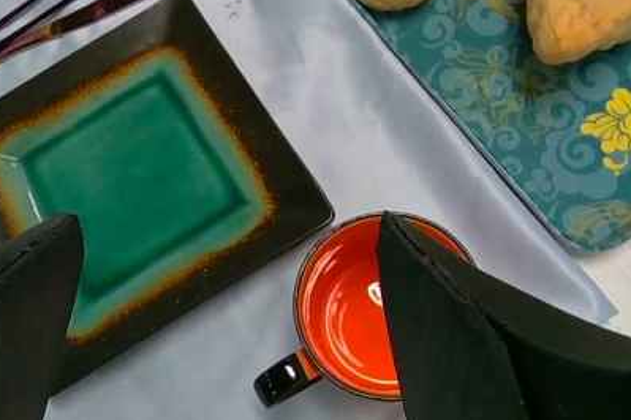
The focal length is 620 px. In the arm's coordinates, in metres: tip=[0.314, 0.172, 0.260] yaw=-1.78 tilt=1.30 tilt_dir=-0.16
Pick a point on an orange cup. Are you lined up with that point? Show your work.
Orange cup: pixel (343, 349)
Going straight down, the gripper lands at: (294, 328)
Gap right in the image ≈ 0.022 m
Gap up in the image ≈ -0.002 m
Image right, in the arm's axes = (cos(yaw), sin(yaw)) = (cos(-1.78), sin(-1.78)) = (-0.208, -0.978)
Image up, in the arm's axes = (-sin(yaw), cos(yaw)) = (0.978, -0.208)
Move = gap right × image right + gap up × image up = 0.022 × (-0.208, -0.978) + (-0.002) × (0.978, -0.208) = (-0.007, -0.021) m
New position = tip + move = (0.314, 0.172) + (-0.007, -0.021) = (0.307, 0.151) m
Distance to move = √((-0.007)² + (-0.021)²) = 0.022 m
Lined up (within 0.02 m)? 0.022 ≥ 0.02, so no
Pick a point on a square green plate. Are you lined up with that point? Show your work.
Square green plate: pixel (144, 136)
Going straight down, the gripper lands at: (294, 328)
Gap right in the image ≈ -0.109 m
Gap up in the image ≈ 0.143 m
Image right, in the arm's axes = (cos(yaw), sin(yaw)) = (cos(-1.78), sin(-1.78)) = (-0.208, -0.978)
Image up, in the arm's axes = (-sin(yaw), cos(yaw)) = (0.978, -0.208)
Move = gap right × image right + gap up × image up = -0.109 × (-0.208, -0.978) + 0.143 × (0.978, -0.208) = (0.163, 0.077) m
New position = tip + move = (0.314, 0.172) + (0.163, 0.077) = (0.477, 0.249) m
Distance to move = √(0.163² + 0.077²) = 0.180 m
Lined up (within 0.02 m)? 0.180 ≥ 0.02, so no
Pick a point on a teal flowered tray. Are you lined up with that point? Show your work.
Teal flowered tray: pixel (608, 139)
Going straight down, the gripper lands at: (294, 328)
Gap right in the image ≈ 0.189 m
Gap up in the image ≈ 0.121 m
Image right, in the arm's axes = (cos(yaw), sin(yaw)) = (cos(-1.78), sin(-1.78)) = (-0.208, -0.978)
Image up, in the arm's axes = (-sin(yaw), cos(yaw)) = (0.978, -0.208)
Move = gap right × image right + gap up × image up = 0.189 × (-0.208, -0.978) + 0.121 × (0.978, -0.208) = (0.079, -0.210) m
New position = tip + move = (0.314, 0.172) + (0.079, -0.210) = (0.393, -0.038) m
Distance to move = √(0.079² + (-0.210)²) = 0.224 m
Lined up (within 0.02 m)? 0.224 ≥ 0.02, so no
